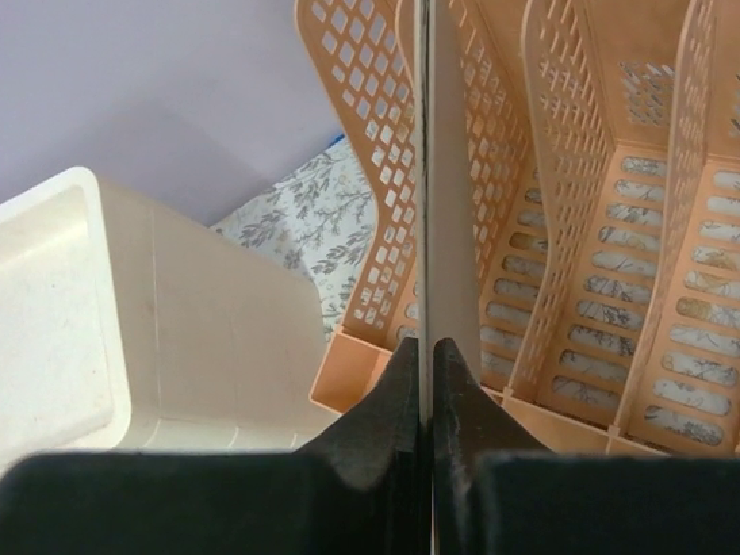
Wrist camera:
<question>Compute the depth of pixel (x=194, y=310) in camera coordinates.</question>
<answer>18.0 in</answer>
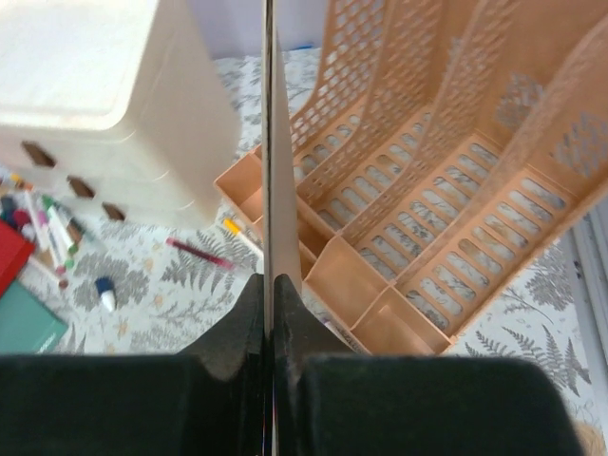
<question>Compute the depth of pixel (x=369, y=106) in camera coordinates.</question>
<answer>19.4 in</answer>
